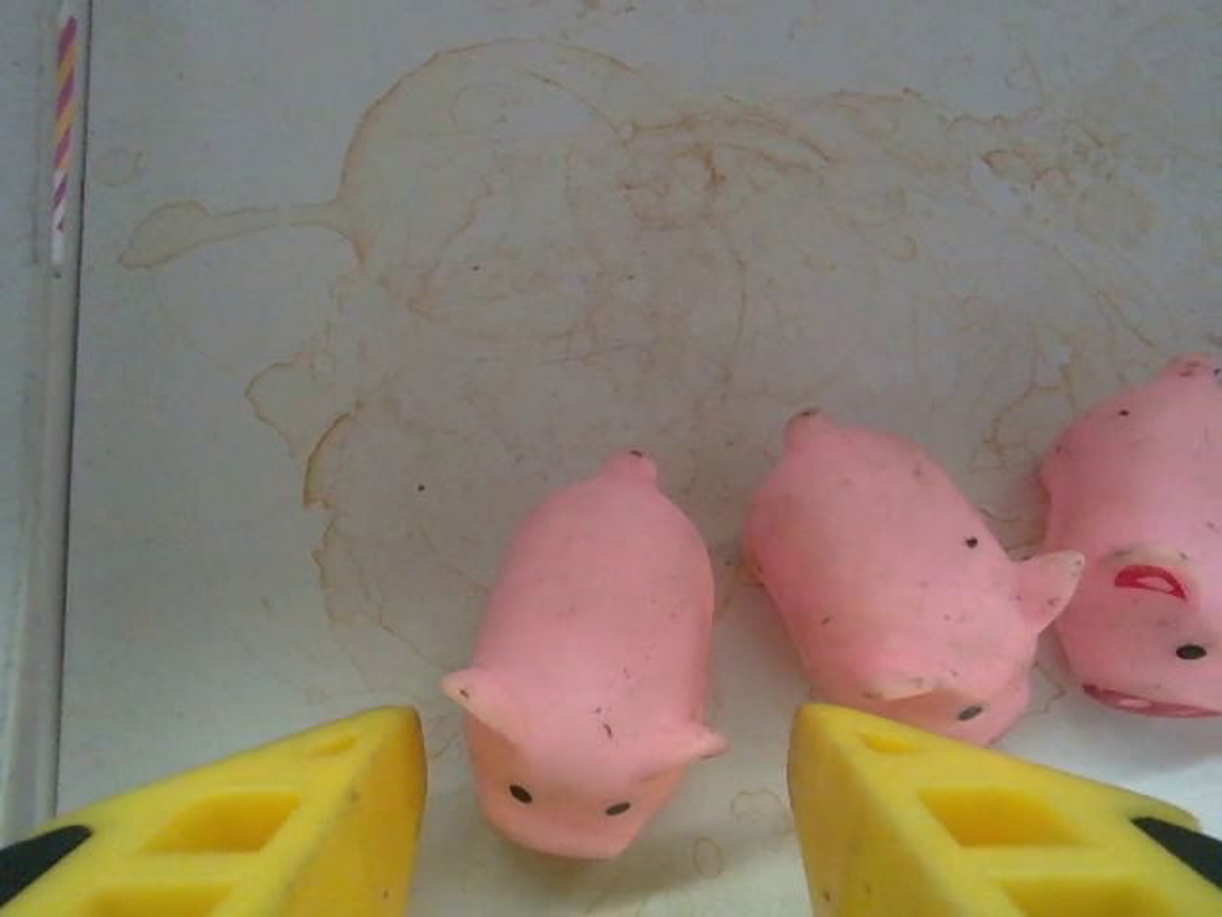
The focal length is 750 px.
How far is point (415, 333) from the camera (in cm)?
12.7
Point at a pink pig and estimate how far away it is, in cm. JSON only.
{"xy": [1131, 476], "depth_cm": 10.0}
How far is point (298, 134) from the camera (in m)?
0.139
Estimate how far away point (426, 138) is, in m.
0.140
